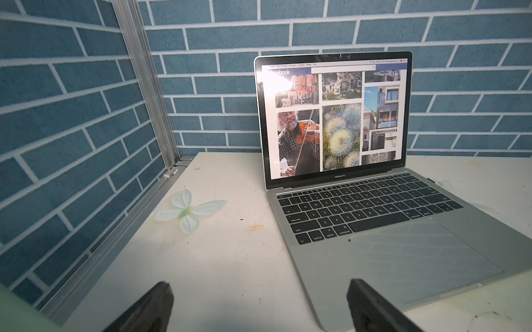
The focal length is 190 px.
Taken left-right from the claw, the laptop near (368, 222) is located 161 millimetres to the right.
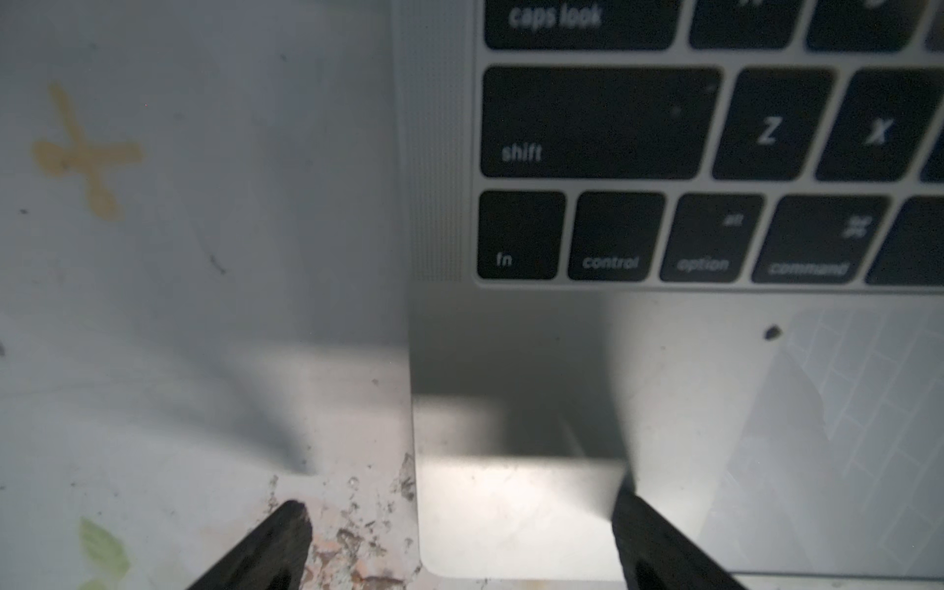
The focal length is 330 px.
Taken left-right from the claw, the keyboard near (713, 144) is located 46 millimetres to the right.
